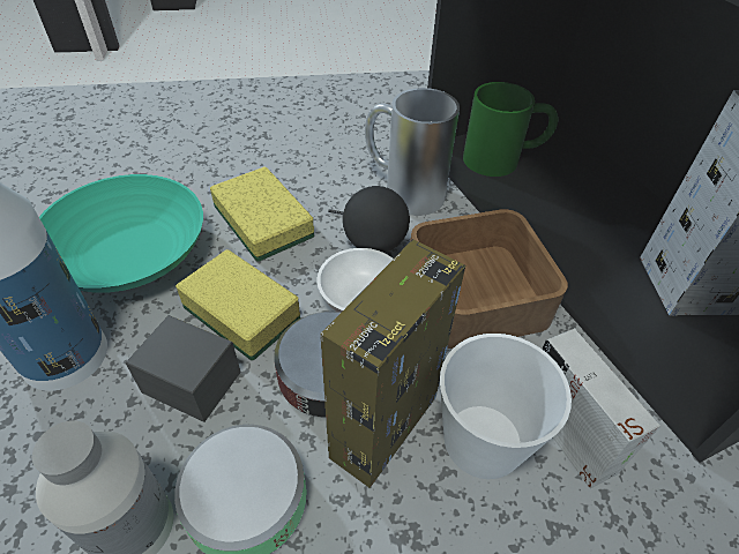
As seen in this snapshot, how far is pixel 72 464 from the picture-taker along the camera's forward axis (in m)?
0.281

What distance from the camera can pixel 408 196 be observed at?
1.914 feet

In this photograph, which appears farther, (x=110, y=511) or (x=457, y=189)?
(x=457, y=189)

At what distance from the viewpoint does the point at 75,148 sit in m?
0.667

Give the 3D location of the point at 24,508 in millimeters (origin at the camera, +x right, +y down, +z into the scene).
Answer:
(-240, 161, 383)

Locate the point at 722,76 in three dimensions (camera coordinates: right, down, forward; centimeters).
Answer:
(32.9, -18.7, 51.4)

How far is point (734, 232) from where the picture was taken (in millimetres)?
427

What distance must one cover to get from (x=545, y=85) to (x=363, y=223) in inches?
13.77

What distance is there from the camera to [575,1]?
624 millimetres

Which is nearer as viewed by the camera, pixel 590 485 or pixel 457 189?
pixel 590 485

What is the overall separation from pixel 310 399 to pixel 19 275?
0.214 meters

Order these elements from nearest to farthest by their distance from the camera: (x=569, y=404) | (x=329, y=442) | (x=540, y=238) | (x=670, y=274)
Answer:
(x=569, y=404) < (x=329, y=442) < (x=670, y=274) < (x=540, y=238)

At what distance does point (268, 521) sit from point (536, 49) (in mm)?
580

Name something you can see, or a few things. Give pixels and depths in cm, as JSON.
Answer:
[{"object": "box", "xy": [185, 367], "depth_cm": 41.1}, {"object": "sponge", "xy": [262, 212], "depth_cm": 55.6}, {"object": "mug", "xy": [417, 146], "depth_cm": 53.5}, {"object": "ball", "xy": [375, 218], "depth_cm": 51.1}]

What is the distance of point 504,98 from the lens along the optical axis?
63.2cm

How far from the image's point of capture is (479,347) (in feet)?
1.307

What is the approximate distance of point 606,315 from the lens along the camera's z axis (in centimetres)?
50.3

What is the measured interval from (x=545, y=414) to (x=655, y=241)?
241mm
